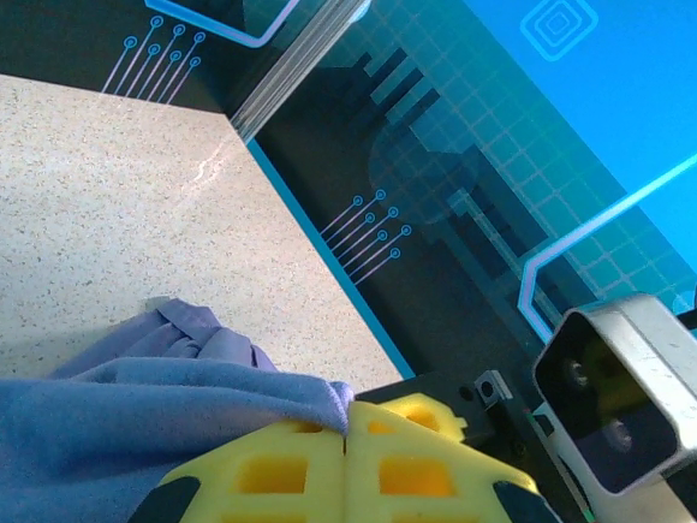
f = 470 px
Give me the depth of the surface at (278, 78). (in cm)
About 80.3cm
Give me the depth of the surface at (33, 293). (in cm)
About 39.6cm
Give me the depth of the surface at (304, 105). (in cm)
About 81.8cm
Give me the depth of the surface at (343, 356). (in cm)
About 66.1cm
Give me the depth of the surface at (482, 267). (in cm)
About 70.9cm
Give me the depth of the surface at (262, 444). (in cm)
About 7.3cm
